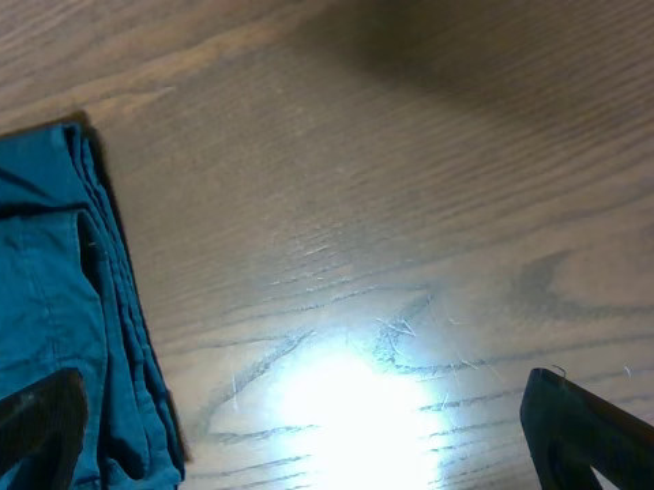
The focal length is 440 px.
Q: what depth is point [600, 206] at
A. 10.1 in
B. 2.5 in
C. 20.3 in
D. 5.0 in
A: A
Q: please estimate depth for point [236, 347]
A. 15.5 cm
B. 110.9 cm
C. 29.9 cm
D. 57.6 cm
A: C
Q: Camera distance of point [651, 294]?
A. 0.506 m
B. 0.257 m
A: B
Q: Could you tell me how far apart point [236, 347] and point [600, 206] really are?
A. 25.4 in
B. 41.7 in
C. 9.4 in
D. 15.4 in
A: C
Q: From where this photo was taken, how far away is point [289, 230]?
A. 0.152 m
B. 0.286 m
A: B
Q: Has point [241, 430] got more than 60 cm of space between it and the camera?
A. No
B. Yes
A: A
